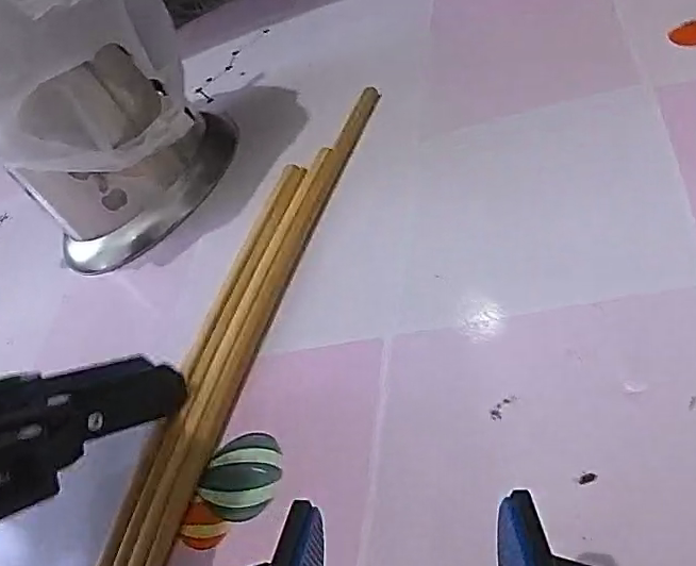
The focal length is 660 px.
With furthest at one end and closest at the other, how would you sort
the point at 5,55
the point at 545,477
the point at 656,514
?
the point at 5,55
the point at 545,477
the point at 656,514

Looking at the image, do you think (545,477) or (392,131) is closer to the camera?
(545,477)

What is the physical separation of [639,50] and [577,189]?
0.293ft

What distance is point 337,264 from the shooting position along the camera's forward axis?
242 millimetres

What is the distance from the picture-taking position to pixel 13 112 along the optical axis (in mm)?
247

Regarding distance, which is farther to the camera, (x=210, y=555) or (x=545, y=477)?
(x=210, y=555)

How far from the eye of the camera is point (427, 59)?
31.2 cm

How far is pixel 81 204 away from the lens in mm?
307

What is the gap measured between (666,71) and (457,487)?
0.604ft

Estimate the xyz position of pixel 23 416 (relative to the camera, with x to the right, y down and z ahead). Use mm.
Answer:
(-91, 34, 163)

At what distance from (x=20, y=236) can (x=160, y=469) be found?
282 mm

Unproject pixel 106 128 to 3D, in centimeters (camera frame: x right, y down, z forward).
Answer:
(-10.8, -7.1, 27.5)

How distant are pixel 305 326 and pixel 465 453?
0.267ft

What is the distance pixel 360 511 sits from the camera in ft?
0.56

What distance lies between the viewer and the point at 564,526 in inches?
5.63

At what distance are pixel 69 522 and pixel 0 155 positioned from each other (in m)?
0.16

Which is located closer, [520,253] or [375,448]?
[375,448]

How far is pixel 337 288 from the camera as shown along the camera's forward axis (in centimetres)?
23.3

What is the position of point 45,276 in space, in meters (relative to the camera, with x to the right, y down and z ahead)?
(-0.179, -0.008, 0.359)

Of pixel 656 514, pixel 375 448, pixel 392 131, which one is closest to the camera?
pixel 656 514

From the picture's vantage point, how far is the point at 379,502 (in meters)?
0.17

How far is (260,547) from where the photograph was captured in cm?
17.9

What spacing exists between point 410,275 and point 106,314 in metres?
0.16
